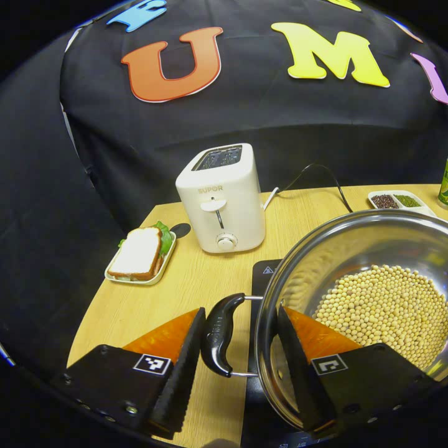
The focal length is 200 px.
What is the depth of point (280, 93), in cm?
39.9
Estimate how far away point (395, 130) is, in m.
0.427
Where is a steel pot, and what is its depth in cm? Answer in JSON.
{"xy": [366, 238], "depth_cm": 19.2}
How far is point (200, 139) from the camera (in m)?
0.474
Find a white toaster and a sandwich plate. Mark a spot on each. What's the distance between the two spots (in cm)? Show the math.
White toaster: at (216, 182), depth ≈ 25.4 cm
Sandwich plate: at (120, 280), depth ≈ 28.8 cm
Difference in the image plane ≈ 25.4 cm
Depth difference = 28.8 - 25.4 = 3.4 cm
Distance = √(difference in the image plane² + depth difference²) = √(25.4² + 3.4²) = 25.6 cm
